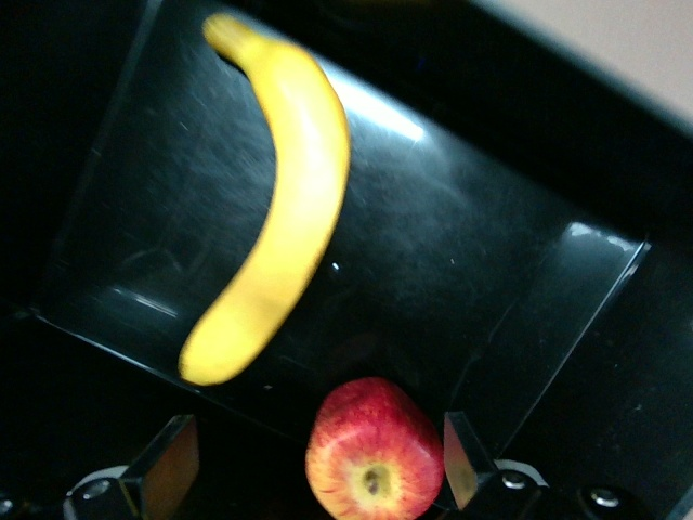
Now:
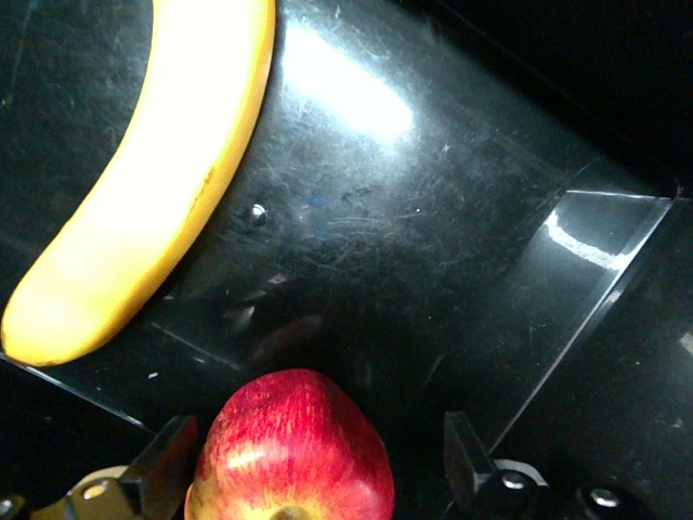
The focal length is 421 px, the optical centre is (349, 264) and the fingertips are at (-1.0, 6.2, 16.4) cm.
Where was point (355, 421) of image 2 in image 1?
[415, 412]
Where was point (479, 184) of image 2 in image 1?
[496, 240]
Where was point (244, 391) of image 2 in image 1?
[336, 393]
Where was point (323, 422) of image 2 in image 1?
[396, 411]
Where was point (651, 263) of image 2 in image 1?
[627, 290]
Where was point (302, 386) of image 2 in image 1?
[378, 388]
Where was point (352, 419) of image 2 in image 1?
[413, 411]
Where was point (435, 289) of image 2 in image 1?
[468, 316]
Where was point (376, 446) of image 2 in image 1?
[430, 427]
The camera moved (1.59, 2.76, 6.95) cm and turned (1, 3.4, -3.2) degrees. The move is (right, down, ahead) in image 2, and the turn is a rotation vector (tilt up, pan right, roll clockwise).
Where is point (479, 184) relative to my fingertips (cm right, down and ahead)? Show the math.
Match in image 1: (496, 240)
Lens distortion: small
With the camera's turn undone = (496, 240) rotated by (-1, -3.4, 3.2) degrees = (469, 255)
Disparity in y = 255 - 184 = 71 px
Pixels from centre = 255 - 264 = -9 px
Depth = (focal length × move down - pixels from centre × move ahead) / disparity = (421 × 2.76 - (-9) × 6.95) / 71 = (1161.96 - (-62.55)) / 71 = 1224.51 / 71 = 17.2 cm
Right of the camera = (x - centre x) × depth / focal length = (479 - 349) × 17.2 / 421 = 5.3 cm
Down from the camera = (y - centre y) × depth / focal length = (184 - 264) × 17.2 / 421 = -3.3 cm
Offset = (right, down, depth) - fingertips = (5.3, -3.3, 17.2) - (-1.0, 6.2, 16.4) = (6.3, -9.5, 0.8) cm
Would the fingertips close on that exact spot? no
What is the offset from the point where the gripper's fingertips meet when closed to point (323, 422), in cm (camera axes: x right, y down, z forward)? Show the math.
Match in image 1: (396, 411)
Lens distortion: small
With the camera's turn undone = (396, 411) rotated by (-1, -3.4, 3.2) degrees = (363, 420)
Disparity in x = 363 - 323 = 40 px
Pixels from centre = 363 - 349 = 14 px
Depth = (focal length × move right - pixels from centre × move ahead) / disparity = (421 × 1.59 - 14 × 6.95) / 40 = (669.39 - 97.3) / 40 = 572.09 / 40 = 14.3 cm
Right of the camera = (x - centre x) × depth / focal length = (323 - 349) × 14.3 / 421 = -0.9 cm
Down from the camera = (y - centre y) × depth / focal length = (422 - 264) × 14.3 / 421 = 5.4 cm
Offset = (right, down, depth) - fingertips = (-0.9, 5.4, 14.3) - (-1.0, 6.2, 16.4) = (0.1, -0.8, -2.1) cm
Would the fingertips close on that exact spot? maybe
